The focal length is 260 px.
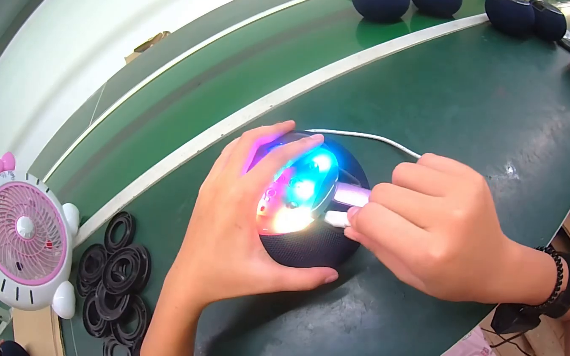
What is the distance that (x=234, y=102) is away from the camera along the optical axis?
523mm

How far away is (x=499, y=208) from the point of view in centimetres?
22.0

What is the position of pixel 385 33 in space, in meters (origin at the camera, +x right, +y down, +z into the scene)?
(0.235, -0.362, 0.537)

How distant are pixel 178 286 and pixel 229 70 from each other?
1.613ft

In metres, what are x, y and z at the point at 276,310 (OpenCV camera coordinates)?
(-0.011, 0.134, 0.239)

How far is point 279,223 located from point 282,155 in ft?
0.157

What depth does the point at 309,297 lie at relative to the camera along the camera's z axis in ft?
0.787

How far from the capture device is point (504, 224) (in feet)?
0.685

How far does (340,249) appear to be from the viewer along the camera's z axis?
7.31 inches

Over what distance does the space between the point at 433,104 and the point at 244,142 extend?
281 millimetres

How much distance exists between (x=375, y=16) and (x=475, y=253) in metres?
0.610

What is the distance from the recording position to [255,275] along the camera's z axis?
6.46 inches

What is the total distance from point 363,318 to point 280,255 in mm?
114

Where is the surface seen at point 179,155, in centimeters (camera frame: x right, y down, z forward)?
(-17.7, -3.8, 41.2)

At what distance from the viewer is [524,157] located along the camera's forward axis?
0.769 feet

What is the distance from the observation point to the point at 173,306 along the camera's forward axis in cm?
15.7

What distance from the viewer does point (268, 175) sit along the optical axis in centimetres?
17.8
